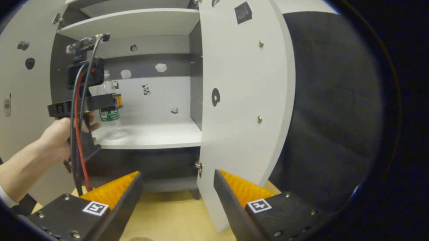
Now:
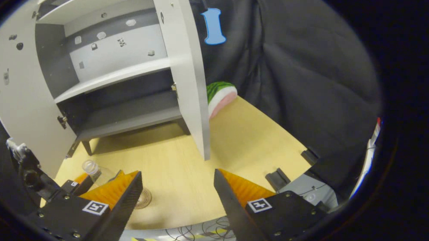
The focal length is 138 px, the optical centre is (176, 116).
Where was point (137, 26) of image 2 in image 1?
[167, 73]
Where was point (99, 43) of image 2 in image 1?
[122, 83]
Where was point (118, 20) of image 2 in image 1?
[147, 60]
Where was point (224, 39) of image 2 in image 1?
hidden
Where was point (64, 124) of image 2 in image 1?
[69, 168]
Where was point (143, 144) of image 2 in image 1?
[149, 204]
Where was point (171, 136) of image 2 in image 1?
[181, 201]
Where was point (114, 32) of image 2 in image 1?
[140, 75]
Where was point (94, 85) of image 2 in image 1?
[112, 147]
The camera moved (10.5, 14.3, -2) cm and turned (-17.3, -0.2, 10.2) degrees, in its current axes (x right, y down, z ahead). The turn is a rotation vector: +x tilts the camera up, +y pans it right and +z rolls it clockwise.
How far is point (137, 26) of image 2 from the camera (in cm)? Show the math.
Match in image 1: (167, 73)
Lens distortion: too large to triangulate
Depth by eye ~ 54.2 cm
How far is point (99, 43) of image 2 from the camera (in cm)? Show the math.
Match in image 1: (122, 83)
Lens distortion: too large to triangulate
Depth by eye ~ 54.4 cm
